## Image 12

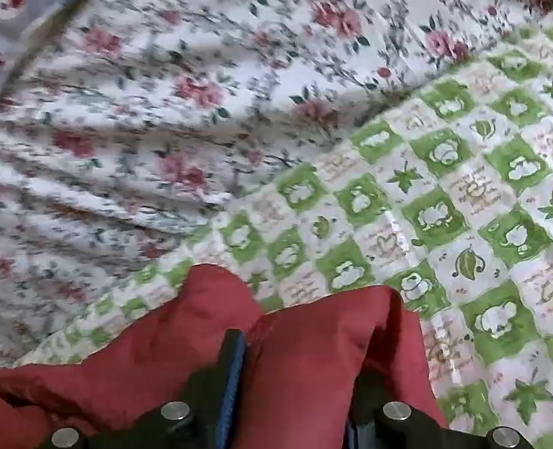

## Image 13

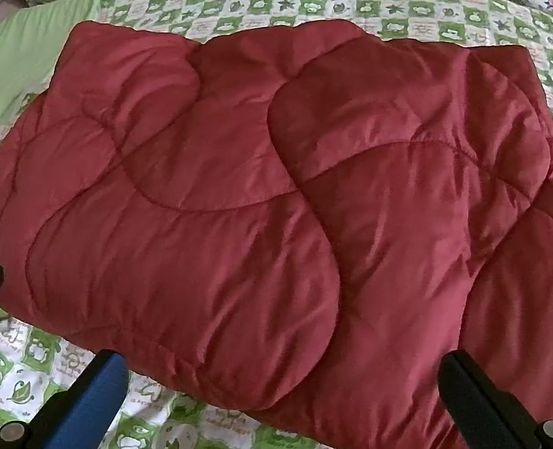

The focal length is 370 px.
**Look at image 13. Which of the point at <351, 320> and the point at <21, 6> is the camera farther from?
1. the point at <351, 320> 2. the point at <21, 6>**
2

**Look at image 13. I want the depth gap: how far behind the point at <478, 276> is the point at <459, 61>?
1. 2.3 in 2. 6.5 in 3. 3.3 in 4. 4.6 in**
1

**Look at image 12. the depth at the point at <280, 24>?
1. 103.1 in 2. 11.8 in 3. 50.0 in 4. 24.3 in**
2

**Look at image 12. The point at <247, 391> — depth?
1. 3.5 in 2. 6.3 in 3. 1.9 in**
1

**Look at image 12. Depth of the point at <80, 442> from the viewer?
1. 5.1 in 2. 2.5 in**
2

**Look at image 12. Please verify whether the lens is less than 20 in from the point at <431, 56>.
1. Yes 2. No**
1

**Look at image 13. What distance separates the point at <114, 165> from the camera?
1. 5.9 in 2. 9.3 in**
2

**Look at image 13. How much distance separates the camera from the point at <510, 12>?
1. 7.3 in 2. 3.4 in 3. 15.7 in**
3

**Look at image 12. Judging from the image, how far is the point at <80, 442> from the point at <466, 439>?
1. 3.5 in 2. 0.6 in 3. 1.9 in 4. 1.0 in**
1

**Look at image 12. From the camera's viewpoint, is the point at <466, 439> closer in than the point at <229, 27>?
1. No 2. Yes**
2

